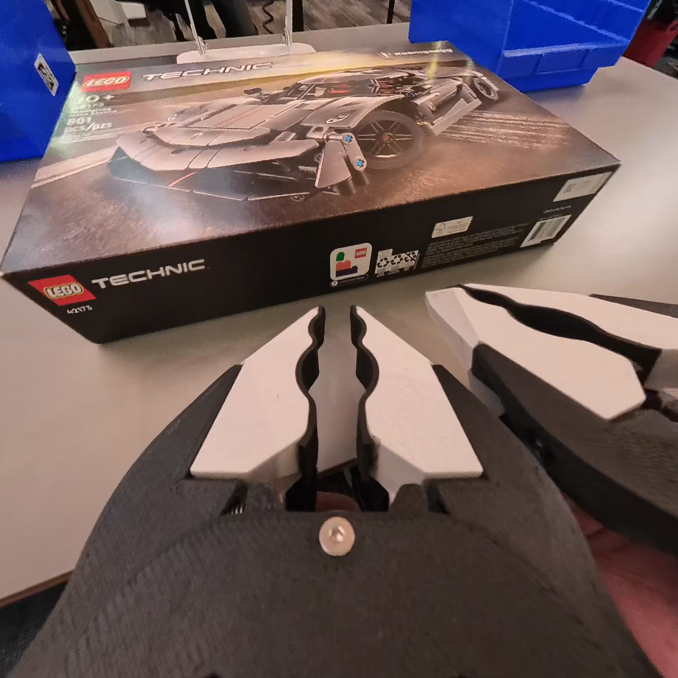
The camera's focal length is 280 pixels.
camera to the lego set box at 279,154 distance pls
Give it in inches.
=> From the lens, the lego set box at 279,154 is about 7.7 in away.
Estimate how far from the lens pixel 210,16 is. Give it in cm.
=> Pixel 210,16 is at a depth of 242.2 cm.
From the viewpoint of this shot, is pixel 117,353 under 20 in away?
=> Yes
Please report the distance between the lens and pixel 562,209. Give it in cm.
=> Pixel 562,209 lies at roughly 22.1 cm from the camera.
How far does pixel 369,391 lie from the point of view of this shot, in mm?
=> The range from the camera to pixel 369,391 is 93 mm.
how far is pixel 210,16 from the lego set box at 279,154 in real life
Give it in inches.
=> Between the lego set box at 279,154 and pixel 210,16, the distance is 141.7 in.
